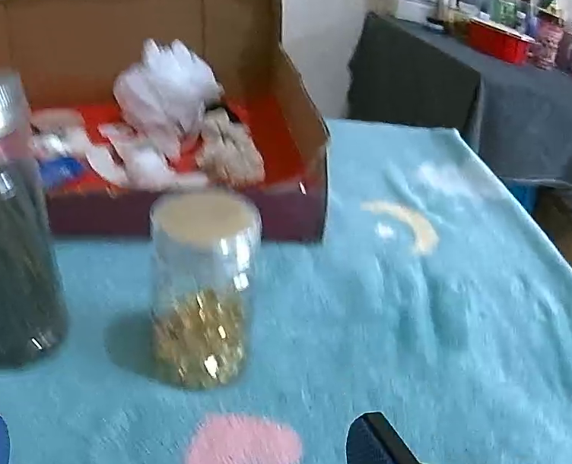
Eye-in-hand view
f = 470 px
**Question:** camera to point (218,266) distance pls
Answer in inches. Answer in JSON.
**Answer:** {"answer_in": 6.5}

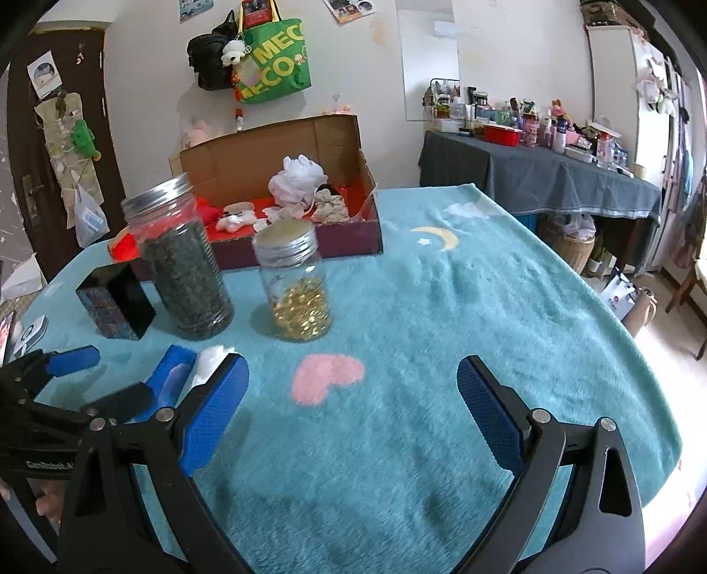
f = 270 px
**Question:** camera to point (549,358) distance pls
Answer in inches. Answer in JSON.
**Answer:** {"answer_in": 5.8}

